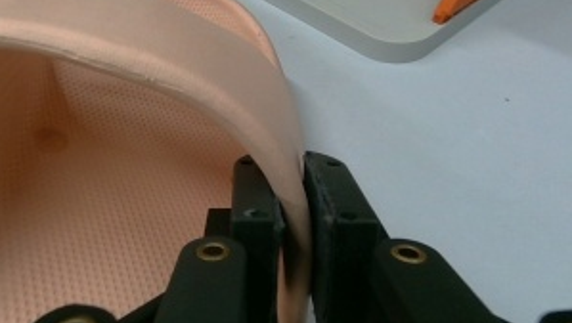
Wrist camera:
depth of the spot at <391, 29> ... 20.9 cm
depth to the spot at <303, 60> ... 20.9 cm
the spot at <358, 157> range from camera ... 17.2 cm
